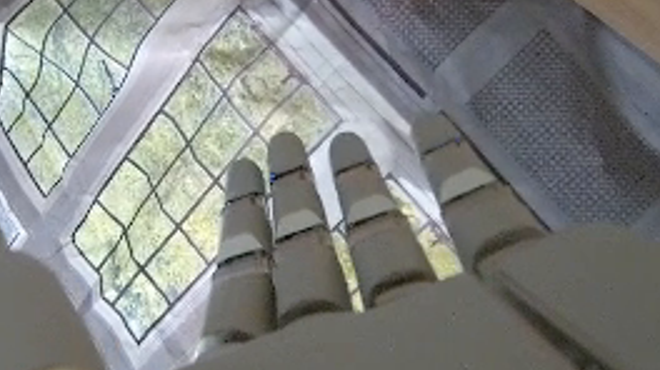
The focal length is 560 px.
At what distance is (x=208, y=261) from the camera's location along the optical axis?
59.4 centimetres

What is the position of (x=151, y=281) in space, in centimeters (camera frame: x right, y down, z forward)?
(-21.0, 10.3, 61.9)

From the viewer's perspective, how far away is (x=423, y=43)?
553 mm

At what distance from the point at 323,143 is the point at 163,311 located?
25.8 cm

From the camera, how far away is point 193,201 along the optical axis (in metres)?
0.596

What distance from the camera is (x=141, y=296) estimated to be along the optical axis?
0.624 meters

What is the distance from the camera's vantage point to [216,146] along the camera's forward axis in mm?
582

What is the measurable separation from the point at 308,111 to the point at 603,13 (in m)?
0.266

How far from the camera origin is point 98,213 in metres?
0.643

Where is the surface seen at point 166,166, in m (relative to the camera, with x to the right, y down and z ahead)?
(-0.188, -0.019, 0.606)

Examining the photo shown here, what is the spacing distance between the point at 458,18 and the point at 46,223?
53.6 cm

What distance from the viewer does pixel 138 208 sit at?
0.623m

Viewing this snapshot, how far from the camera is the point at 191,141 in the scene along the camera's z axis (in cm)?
59.4

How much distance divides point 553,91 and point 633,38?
0.074 meters

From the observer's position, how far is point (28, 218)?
68.1 cm

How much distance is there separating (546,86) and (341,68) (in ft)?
0.598

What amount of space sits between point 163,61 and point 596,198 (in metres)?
0.437

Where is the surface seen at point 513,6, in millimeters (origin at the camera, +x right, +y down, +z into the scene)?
(163, -153, 564)
